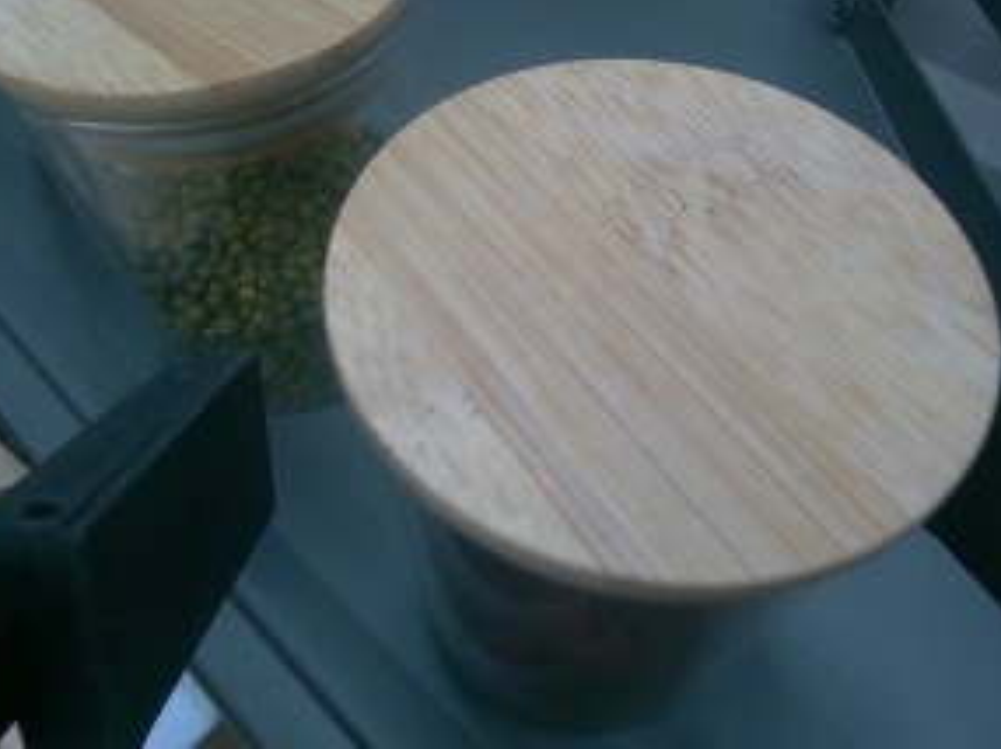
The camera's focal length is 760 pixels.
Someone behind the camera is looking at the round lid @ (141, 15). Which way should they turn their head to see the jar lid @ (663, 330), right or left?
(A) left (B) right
(B)
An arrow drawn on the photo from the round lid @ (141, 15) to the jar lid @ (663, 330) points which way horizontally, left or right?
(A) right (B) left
(A)
